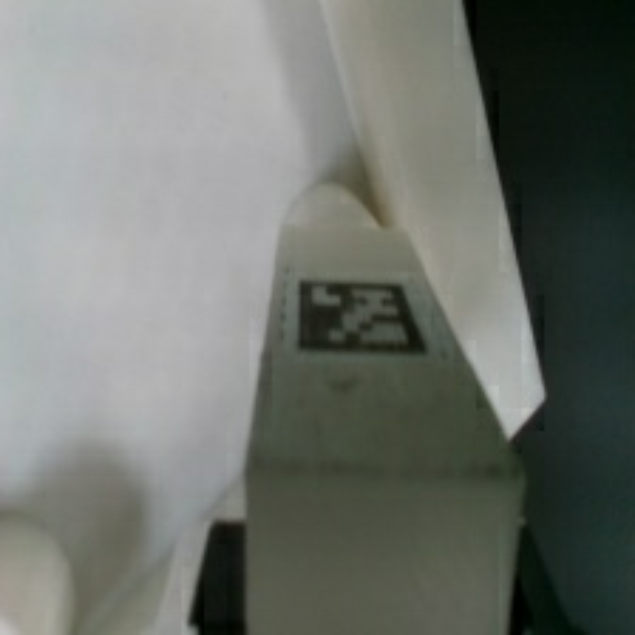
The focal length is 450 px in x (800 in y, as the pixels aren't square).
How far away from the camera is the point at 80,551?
14.5cm

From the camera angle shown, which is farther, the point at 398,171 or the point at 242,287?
the point at 242,287

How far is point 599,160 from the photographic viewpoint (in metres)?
0.150

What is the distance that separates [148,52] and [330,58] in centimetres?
5.0

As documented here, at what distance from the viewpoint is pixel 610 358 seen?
0.543 ft

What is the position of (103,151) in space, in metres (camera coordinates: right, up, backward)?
(-0.061, 0.025, -0.125)

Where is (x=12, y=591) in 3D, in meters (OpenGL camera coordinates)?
(-0.093, -0.047, -0.134)

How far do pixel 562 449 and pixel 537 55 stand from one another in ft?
0.269

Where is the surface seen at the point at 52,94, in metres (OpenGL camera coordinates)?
(-0.073, 0.033, -0.121)

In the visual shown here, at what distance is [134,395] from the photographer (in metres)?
0.139

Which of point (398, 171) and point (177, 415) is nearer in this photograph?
point (398, 171)

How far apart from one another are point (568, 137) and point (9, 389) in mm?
179

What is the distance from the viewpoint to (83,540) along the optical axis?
5.70 inches

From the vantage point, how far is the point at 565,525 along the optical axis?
17.4 centimetres

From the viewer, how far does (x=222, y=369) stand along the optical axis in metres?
0.141

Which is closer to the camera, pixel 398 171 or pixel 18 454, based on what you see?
pixel 398 171

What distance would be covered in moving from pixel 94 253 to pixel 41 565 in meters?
0.059

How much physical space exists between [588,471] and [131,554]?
166 millimetres

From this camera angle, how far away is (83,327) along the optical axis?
13.3cm

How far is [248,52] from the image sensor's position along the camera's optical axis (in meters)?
0.126
